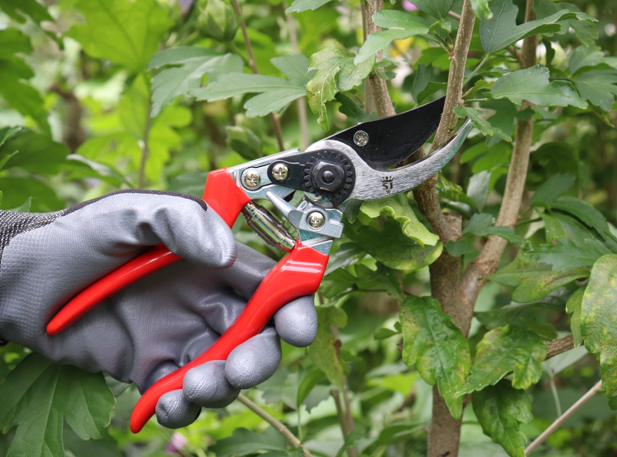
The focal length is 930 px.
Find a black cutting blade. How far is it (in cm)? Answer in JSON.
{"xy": [393, 135], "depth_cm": 40.7}
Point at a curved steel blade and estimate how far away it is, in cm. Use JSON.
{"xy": [396, 176], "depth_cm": 39.9}
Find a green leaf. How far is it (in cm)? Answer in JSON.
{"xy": [435, 348], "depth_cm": 43.0}
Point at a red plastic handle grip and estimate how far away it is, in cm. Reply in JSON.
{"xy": [152, 257], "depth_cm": 41.4}
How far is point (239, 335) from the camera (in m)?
0.414
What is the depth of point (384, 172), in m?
0.401
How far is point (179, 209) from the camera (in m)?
0.392
